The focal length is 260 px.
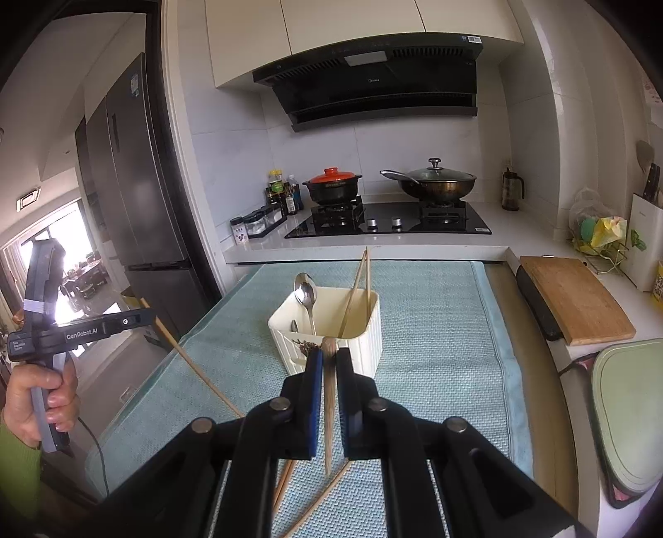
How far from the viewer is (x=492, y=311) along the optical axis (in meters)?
0.489

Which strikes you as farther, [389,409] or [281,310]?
[281,310]

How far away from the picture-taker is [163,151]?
722 millimetres

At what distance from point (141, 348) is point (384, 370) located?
2.400 meters

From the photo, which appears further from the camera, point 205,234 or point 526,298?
point 205,234

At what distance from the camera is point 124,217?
1.027m

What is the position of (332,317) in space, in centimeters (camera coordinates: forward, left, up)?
(46.0, -0.9, -5.7)

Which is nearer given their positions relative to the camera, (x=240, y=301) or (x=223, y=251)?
(x=240, y=301)

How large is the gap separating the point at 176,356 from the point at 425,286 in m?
0.657

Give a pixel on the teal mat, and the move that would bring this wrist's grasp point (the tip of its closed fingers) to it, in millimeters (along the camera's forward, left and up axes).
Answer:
(435, 331), offset (353, -219, -55)

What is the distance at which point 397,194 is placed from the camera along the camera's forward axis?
1.184 m

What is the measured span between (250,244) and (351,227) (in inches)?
15.66

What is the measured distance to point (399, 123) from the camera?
3.260ft

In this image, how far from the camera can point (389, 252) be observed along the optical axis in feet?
2.446

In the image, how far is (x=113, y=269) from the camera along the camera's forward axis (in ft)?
6.570

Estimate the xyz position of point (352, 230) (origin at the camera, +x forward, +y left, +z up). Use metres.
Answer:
(0.896, -0.088, 0.200)

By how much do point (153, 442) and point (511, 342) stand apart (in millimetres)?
716

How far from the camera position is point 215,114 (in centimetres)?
81.6
